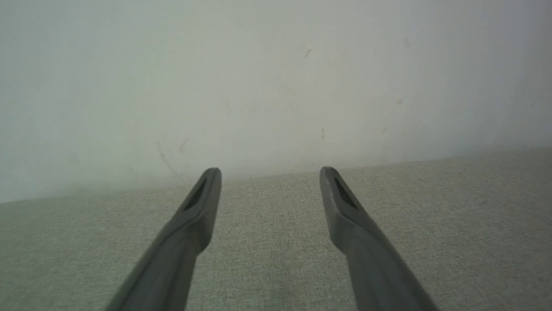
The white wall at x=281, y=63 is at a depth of 341mm.
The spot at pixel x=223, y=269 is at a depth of 202mm.
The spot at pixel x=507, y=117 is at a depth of 429mm.
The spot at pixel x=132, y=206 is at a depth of 306mm.
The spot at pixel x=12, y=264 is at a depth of 227mm.
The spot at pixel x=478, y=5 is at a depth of 327mm.
